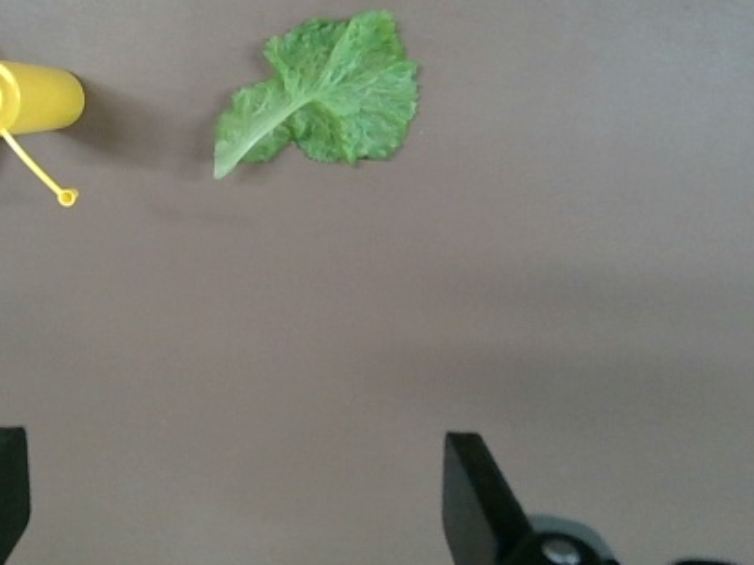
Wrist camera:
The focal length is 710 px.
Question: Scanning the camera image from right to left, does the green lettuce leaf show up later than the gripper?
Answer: no

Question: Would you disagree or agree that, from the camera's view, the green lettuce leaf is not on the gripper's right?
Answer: disagree

